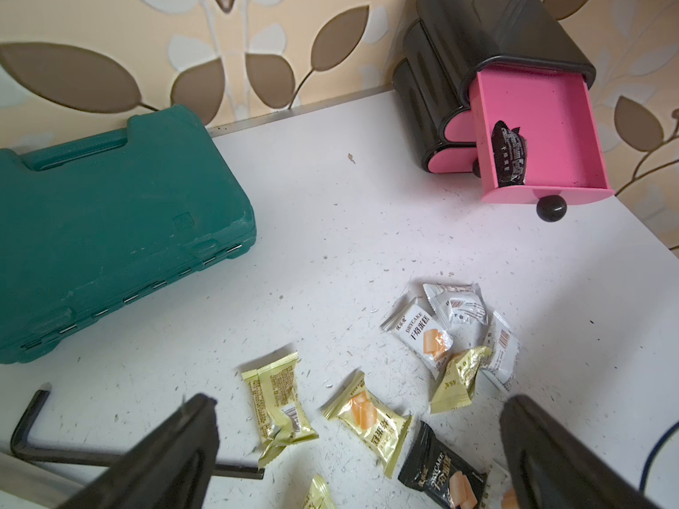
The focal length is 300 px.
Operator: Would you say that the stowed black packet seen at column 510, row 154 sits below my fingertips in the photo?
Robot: No.
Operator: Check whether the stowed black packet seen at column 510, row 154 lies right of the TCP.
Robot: Yes.
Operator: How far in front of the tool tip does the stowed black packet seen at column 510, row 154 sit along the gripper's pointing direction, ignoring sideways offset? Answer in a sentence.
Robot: The stowed black packet seen at column 510, row 154 lies ahead of the gripper tips, along the gripper axis, by 28.1 cm.
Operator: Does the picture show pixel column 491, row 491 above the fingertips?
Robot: No.
